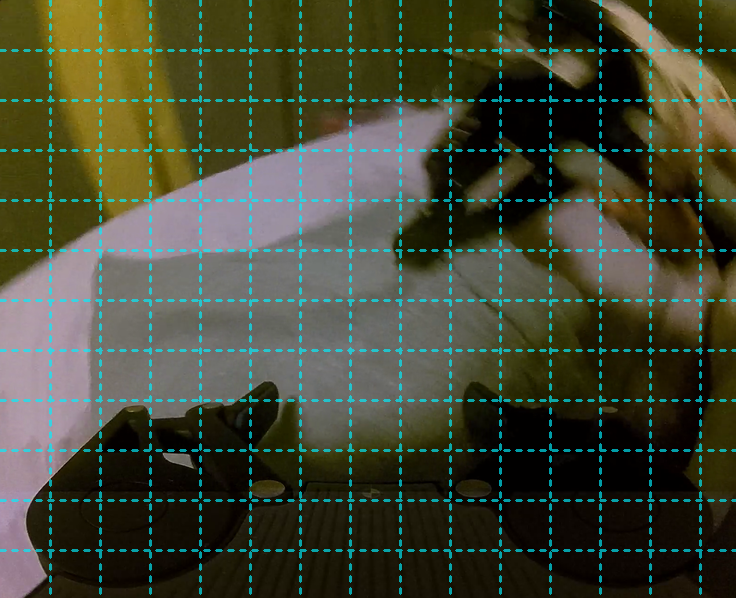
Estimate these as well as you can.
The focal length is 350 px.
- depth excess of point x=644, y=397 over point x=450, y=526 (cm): 19.2
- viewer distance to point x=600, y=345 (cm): 28.9
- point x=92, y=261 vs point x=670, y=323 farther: point x=92, y=261
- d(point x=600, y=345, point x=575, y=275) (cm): 10.4
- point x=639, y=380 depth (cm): 25.4
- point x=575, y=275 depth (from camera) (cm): 36.1
